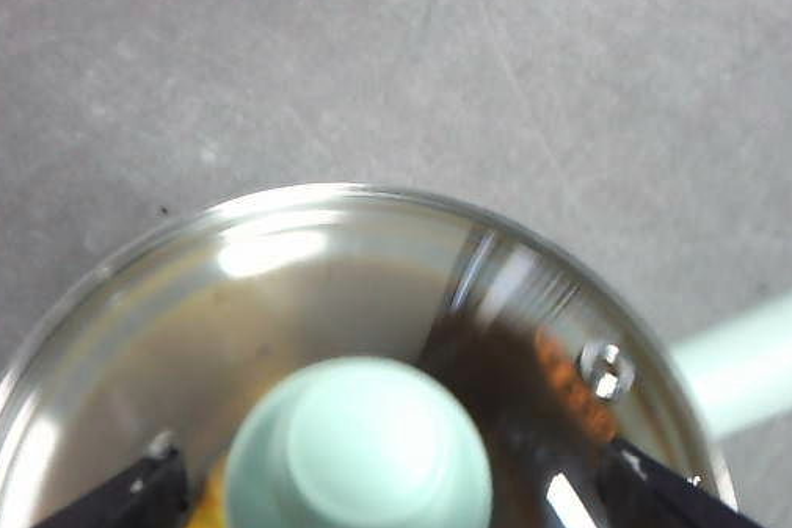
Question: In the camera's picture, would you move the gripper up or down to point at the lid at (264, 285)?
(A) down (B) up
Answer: (B)

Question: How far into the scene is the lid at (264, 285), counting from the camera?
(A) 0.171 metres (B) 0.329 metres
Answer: (A)

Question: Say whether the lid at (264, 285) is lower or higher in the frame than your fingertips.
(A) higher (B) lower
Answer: (A)

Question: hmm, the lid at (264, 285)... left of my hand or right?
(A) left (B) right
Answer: (A)

